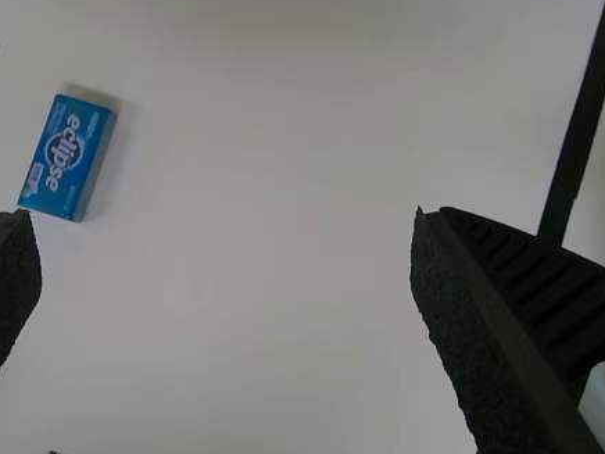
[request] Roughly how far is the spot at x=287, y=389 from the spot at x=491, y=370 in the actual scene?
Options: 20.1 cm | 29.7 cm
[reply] 29.7 cm
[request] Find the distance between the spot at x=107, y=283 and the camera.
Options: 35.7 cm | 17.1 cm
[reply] 35.7 cm
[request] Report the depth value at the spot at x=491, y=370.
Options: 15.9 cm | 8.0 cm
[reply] 8.0 cm
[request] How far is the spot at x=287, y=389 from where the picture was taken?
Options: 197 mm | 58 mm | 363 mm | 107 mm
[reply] 363 mm
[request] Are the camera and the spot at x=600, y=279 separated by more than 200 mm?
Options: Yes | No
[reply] No
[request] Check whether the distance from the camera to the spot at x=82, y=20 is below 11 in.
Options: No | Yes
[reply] No
